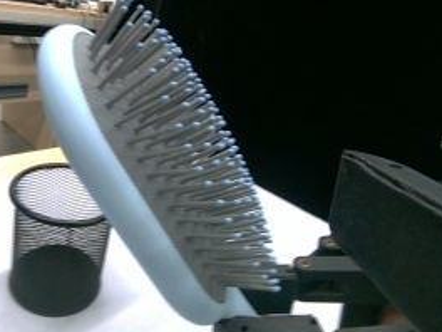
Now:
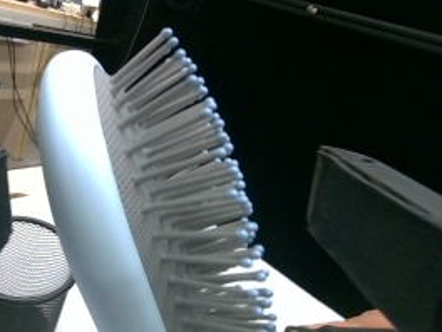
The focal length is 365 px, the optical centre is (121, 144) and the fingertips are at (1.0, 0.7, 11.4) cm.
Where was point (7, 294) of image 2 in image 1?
[57, 218]
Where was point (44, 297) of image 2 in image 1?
[90, 220]
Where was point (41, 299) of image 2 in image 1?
[88, 222]
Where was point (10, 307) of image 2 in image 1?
[61, 230]
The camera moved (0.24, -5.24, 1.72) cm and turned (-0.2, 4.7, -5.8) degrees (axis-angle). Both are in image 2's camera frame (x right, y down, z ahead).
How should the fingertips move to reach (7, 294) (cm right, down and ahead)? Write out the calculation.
Same point in image 1: (57, 218)
Lens distortion: small
Without the rotation = (57, 218) rotated by (0.2, -4.7, 5.8) degrees = (18, 210)
Parallax in y = 210 - 294 = -84 px
Pixels from centre = 210 - 144 = 66 px
Depth = (focal length · move down - pixels from centre · move ahead) / parallax = (365 · (-5.24) - 66 · 1.72) / (-84) = (-1912.6 - 113.52) / (-84) = -2026.12 / (-84) = 24.1 cm
Right of the camera = (x - centre x) · depth / focal length = (7 - 121) · 24.1 / 365 = -7.5 cm
Down from the camera = (y - centre y) · depth / focal length = (294 - 144) · 24.1 / 365 = 9.9 cm
Offset = (right, down, depth) - fingertips = (-7.5, 9.9, 24.1) - (1.0, 0.7, 11.4) = (-8.5, 9.2, 12.7) cm
Between the fingers? no
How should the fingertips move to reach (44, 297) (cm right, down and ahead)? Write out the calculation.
Same point in image 1: (90, 220)
Lens distortion: small
Without the rotation = (90, 220) rotated by (0.2, -4.7, 5.8) degrees = (52, 214)
Parallax in y = 214 - 297 = -83 px
Pixels from centre = 214 - 144 = 70 px
Depth = (focal length · move down - pixels from centre · move ahead) / parallax = (365 · (-5.24) - 70 · 1.72) / (-83) = (-1912.6 - 120.4) / (-83) = -2033 / (-83) = 24.5 cm
Right of the camera = (x - centre x) · depth / focal length = (44 - 121) · 24.5 / 365 = -5.2 cm
Down from the camera = (y - centre y) · depth / focal length = (297 - 144) · 24.5 / 365 = 10.3 cm
Offset = (right, down, depth) - fingertips = (-5.2, 10.3, 24.5) - (1.0, 0.7, 11.4) = (-6.2, 9.6, 13.1) cm
Between the fingers? no
